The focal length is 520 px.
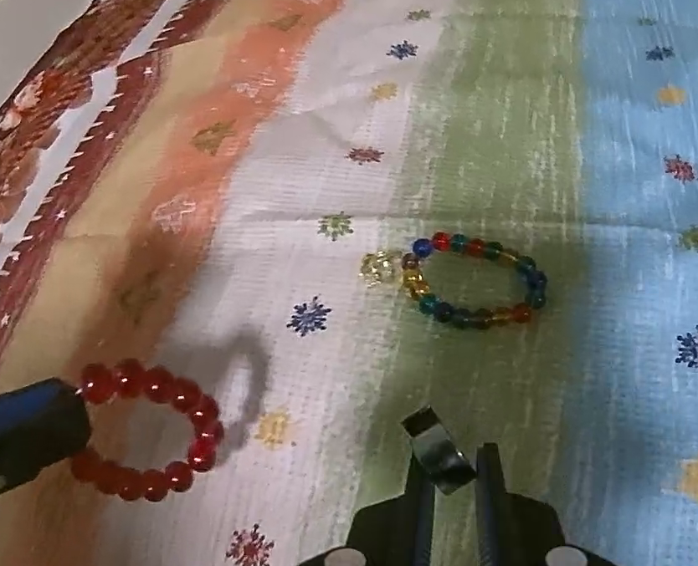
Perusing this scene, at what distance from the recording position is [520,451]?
0.642 feet

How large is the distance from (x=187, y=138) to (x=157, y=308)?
15.9 centimetres

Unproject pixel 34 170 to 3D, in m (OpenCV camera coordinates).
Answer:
(-0.362, -0.133, 0.495)

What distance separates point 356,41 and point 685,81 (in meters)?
0.26

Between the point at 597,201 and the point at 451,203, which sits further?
the point at 451,203

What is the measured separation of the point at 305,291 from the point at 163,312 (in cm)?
9.8

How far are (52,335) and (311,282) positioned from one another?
0.703 ft

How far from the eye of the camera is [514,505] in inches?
3.52

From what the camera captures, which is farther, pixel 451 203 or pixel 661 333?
pixel 451 203

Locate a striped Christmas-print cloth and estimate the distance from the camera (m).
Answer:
(667, 216), 0.227 m

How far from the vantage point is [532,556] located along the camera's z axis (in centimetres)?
7.4

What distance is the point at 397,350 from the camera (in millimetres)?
240

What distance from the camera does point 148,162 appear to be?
402 millimetres

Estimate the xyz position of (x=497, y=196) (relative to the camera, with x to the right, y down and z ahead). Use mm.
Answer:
(79, -48, 269)

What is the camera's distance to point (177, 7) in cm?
60.3

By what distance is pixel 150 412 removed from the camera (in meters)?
0.27

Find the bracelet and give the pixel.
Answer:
[479, 292]

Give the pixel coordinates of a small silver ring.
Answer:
[437,451]

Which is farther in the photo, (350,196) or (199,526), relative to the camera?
(350,196)

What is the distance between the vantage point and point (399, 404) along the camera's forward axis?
0.739 feet
